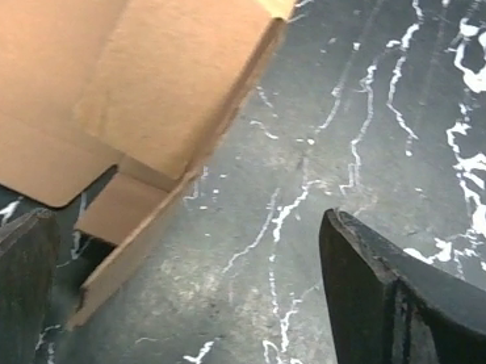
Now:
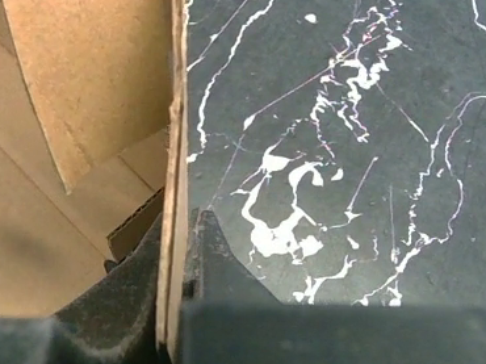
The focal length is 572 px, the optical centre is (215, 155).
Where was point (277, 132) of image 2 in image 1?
[466, 8]
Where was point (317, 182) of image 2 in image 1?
out of view
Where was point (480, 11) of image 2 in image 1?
out of view
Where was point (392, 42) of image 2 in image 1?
out of view
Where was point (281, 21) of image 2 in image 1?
out of view
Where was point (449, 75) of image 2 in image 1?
out of view
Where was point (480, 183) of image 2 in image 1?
out of view
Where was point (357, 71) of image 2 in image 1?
out of view
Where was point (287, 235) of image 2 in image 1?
out of view
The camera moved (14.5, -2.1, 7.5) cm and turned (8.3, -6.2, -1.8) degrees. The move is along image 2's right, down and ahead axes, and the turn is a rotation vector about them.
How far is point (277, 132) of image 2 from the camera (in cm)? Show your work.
Same point in image 1: (466, 8)
Lens distortion: small
Without the rotation = (466, 8) rotated by (-8.3, 6.2, 1.8) degrees = (539, 97)
Shift in x = 539 - 277 = 262 px
Pixels from centre = 539 - 215 = 324 px
Depth = (focal length × move right - pixels from centre × move ahead) / shift = (572 × 14.5 - 324 × 7.5) / 262 = (8294 - 2430) / 262 = 5864 / 262 = 22.4 cm
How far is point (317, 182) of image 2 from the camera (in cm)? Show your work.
Same point in image 1: out of view, so can't triangulate
Estimated depth ≈ 21.1 cm
